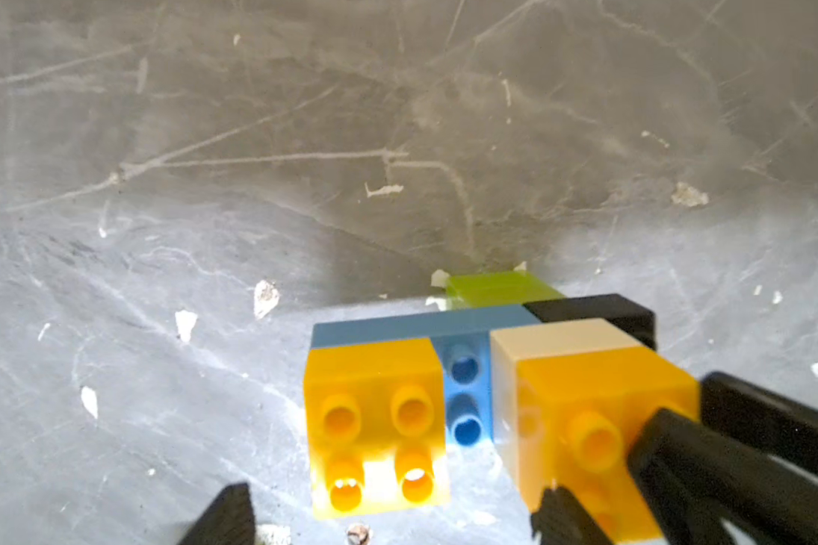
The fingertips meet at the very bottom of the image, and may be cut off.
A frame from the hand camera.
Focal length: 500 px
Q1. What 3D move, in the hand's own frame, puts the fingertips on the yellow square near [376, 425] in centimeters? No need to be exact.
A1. 0 cm to the left, then 0 cm up, then 2 cm forward

